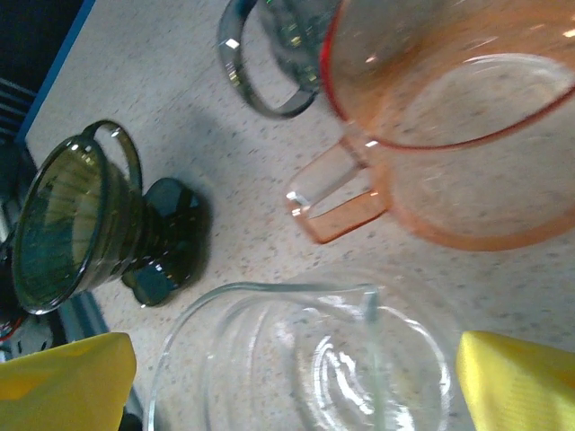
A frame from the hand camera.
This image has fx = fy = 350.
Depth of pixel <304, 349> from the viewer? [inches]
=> 7.4 in
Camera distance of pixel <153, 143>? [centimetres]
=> 31.5 cm
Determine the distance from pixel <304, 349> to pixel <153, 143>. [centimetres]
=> 22.8 cm
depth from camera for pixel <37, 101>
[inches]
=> 21.4 in
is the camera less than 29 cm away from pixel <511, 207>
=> yes
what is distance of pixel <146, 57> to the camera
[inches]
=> 14.0 in
